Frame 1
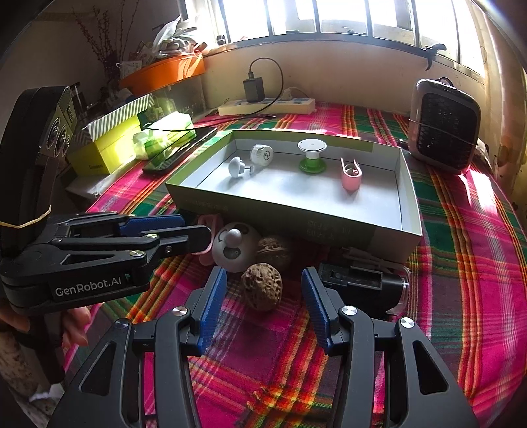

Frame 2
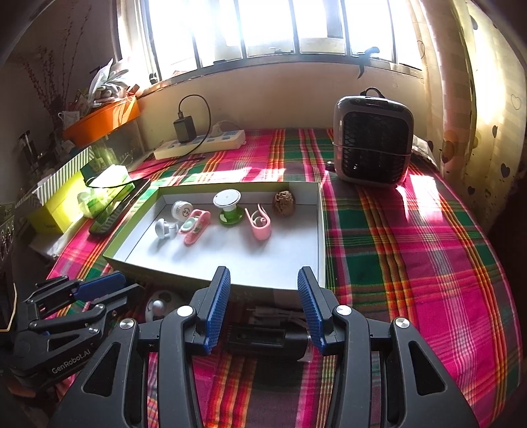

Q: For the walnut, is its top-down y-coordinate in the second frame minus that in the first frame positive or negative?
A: negative
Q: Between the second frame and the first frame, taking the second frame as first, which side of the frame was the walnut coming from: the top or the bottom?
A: the top
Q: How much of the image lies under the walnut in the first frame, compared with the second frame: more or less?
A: less
